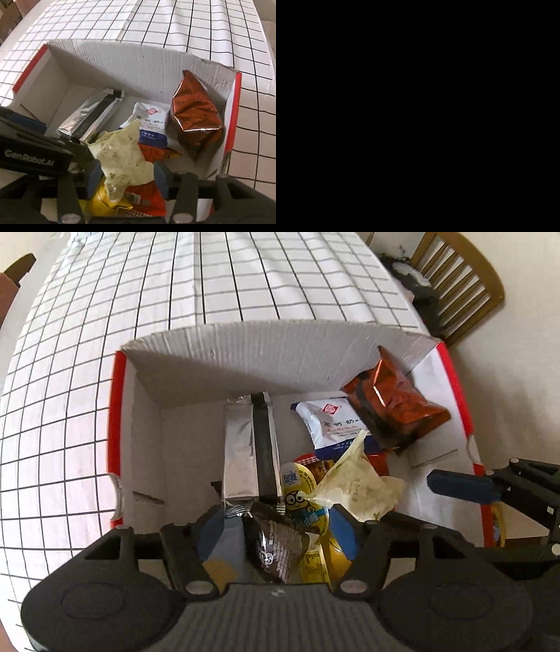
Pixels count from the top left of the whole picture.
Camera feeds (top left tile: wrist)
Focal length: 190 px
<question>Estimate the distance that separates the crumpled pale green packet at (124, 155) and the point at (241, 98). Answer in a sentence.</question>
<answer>Going straight from the crumpled pale green packet at (124, 155) to the point at (241, 98) covers 0.221 m.</answer>
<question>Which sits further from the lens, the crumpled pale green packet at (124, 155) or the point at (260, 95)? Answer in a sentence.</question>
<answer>Given the point at (260, 95) and the crumpled pale green packet at (124, 155), the farther one from the lens is the point at (260, 95).</answer>
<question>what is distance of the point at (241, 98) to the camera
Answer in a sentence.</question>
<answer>The distance from the camera to the point at (241, 98) is 0.283 m.</answer>
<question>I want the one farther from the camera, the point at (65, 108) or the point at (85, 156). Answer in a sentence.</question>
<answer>Comparing the point at (65, 108) with the point at (85, 156), the object at greater depth is the point at (65, 108).</answer>
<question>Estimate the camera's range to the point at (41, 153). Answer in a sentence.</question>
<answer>The range from the camera to the point at (41, 153) is 0.099 m.</answer>
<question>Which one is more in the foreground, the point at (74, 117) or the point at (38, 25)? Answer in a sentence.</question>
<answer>Comparing how far the point at (74, 117) and the point at (38, 25) are from the camera, the nearer is the point at (74, 117).</answer>
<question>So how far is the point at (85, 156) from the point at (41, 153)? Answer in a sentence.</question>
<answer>The straight-line distance between the point at (85, 156) and the point at (41, 153) is 0.131 m.</answer>
